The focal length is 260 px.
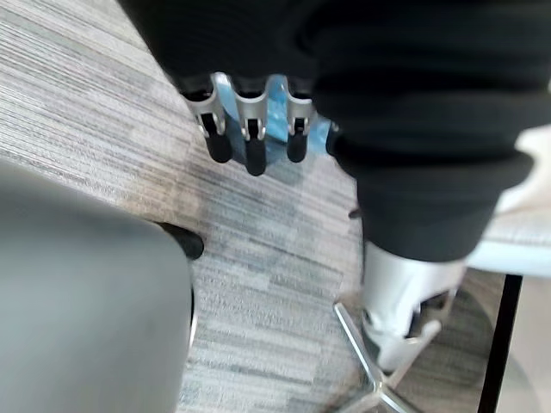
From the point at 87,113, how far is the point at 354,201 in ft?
1.989

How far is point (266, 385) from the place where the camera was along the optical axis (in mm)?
583

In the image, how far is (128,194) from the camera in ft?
1.649

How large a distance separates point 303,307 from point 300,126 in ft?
1.815

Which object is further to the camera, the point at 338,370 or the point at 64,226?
the point at 338,370

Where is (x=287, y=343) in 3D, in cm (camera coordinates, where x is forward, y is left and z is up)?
(60.5, -0.5, -30.1)

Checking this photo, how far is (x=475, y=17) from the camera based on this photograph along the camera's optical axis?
0.037 metres

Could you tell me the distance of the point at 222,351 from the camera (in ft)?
1.814

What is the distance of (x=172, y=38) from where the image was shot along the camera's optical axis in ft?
0.172

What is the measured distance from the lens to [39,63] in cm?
45.9

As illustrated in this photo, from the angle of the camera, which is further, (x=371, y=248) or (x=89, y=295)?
(x=89, y=295)

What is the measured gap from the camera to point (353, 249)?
0.676 meters

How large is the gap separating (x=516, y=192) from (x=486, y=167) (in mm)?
437

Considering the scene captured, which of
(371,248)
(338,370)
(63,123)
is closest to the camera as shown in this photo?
(371,248)

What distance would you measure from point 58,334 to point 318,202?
0.588 m

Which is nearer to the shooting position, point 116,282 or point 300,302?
point 116,282

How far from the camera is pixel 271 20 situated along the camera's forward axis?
0.044 metres

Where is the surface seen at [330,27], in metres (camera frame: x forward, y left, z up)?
(0.045, -0.008, 0.032)

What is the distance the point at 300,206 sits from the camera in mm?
629

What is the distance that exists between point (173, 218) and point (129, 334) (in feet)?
1.482

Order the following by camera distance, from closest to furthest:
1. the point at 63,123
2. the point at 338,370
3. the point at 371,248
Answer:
the point at 371,248 → the point at 63,123 → the point at 338,370

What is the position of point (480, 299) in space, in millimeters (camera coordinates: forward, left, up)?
(830, -618, -271)

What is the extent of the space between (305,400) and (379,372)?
0.186 metres
